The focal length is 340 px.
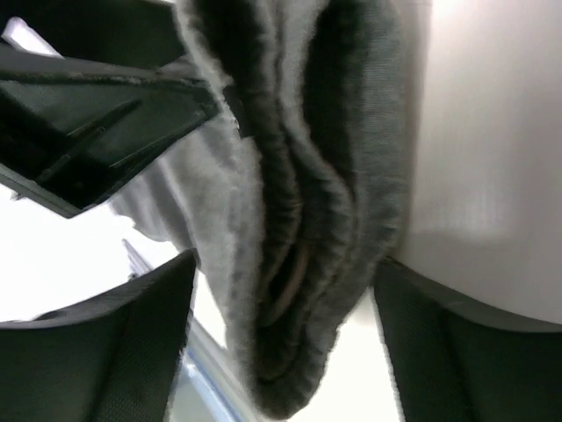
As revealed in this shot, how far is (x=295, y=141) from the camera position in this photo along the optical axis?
14.5 centimetres

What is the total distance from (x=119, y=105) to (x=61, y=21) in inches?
3.05

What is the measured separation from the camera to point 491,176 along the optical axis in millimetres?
113

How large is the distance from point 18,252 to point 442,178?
850 mm

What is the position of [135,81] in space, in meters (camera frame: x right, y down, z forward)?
(-0.061, -0.053, 0.138)

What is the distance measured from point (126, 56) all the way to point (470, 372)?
0.706ft

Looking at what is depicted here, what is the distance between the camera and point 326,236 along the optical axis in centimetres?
15.2

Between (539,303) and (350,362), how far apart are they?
0.121 m

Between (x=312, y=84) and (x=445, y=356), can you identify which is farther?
(x=312, y=84)

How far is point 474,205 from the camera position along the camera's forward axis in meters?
0.120

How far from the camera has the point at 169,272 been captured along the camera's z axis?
0.111 meters

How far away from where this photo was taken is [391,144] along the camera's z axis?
0.134 metres

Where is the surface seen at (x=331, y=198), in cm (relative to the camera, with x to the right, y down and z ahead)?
(2.0, -0.6, 14.8)

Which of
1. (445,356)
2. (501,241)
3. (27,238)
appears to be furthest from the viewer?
(27,238)

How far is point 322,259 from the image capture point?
0.152 metres

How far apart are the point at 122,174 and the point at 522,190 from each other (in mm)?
163

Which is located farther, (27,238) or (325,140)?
(27,238)

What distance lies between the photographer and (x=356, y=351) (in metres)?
0.196

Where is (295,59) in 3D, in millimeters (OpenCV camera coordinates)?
(4, -61, 137)

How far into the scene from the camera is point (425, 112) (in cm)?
12.6

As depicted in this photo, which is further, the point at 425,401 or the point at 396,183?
the point at 396,183

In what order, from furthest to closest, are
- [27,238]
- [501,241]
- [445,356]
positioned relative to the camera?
[27,238], [501,241], [445,356]
